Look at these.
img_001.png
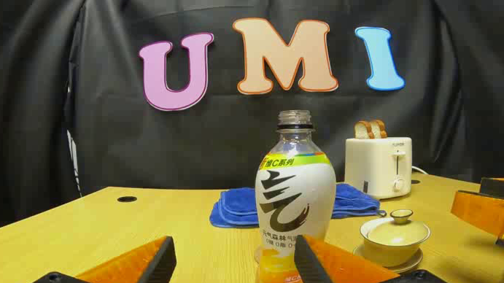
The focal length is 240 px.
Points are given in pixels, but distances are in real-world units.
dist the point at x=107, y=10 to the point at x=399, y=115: 123.9cm
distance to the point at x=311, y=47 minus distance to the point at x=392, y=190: 27.9cm
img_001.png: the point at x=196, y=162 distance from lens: 73.0cm
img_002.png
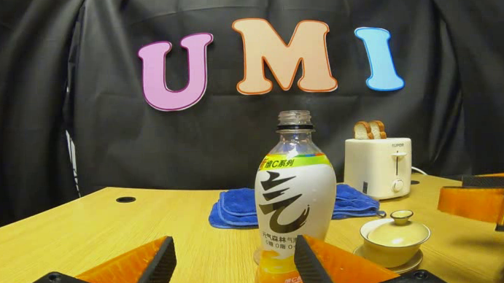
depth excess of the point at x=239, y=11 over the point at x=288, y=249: 56.6cm
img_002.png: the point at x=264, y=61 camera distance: 72.9cm
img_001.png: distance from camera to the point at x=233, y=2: 72.6cm
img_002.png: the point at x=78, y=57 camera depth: 64.7cm
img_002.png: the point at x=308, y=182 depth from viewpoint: 15.6cm
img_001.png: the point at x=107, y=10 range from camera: 66.8cm
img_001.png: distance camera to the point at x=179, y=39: 72.0cm
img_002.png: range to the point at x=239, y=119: 73.4cm
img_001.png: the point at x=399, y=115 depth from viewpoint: 74.7cm
